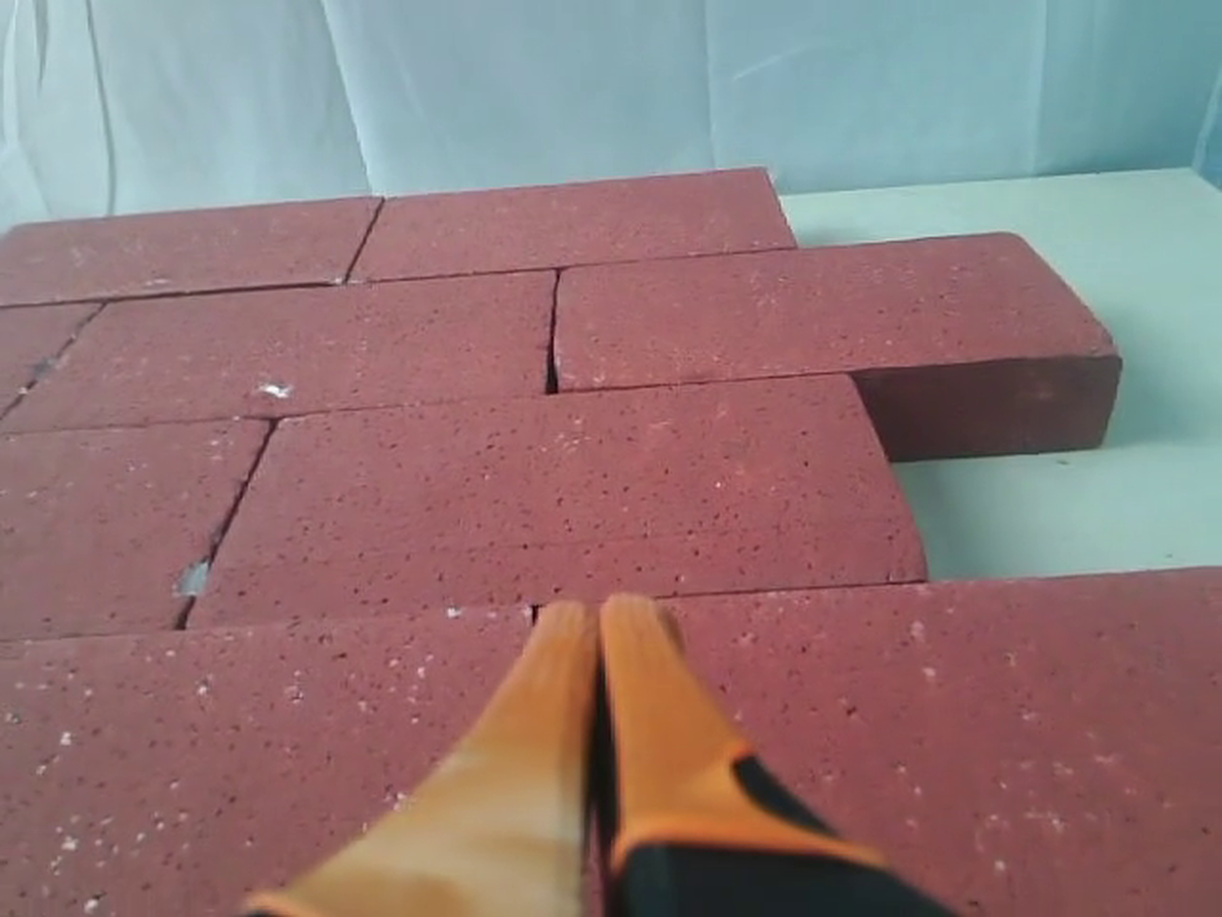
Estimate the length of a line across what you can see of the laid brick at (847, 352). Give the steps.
Real size: about 23.1 cm
Opposite edges: (559, 371), (1109, 336)
Size in the image = sqrt((1109 - 559)^2 + (371 - 336)^2) = 551 px
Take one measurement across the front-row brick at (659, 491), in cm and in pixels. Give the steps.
Real size: about 23.5 cm
Opposite edges: (236, 520), (893, 476)
Size in the image = sqrt((893 - 236)^2 + (520 - 476)^2) = 658 px
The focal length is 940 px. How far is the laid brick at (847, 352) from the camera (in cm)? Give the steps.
Depth = focal length * real size / size in the image = 940 * 23.1 / 551 = 39.4 cm
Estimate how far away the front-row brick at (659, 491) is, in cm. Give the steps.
Depth = focal length * real size / size in the image = 940 * 23.5 / 658 = 33.6 cm
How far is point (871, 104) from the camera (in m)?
0.640
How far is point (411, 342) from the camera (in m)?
0.440
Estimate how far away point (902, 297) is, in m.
0.437
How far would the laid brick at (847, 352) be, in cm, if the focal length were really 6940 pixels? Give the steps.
Depth = focal length * real size / size in the image = 6940 * 23.1 / 551 = 291.0 cm
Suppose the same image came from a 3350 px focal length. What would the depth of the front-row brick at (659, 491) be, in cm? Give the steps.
Depth = focal length * real size / size in the image = 3350 * 23.5 / 658 = 119.6 cm
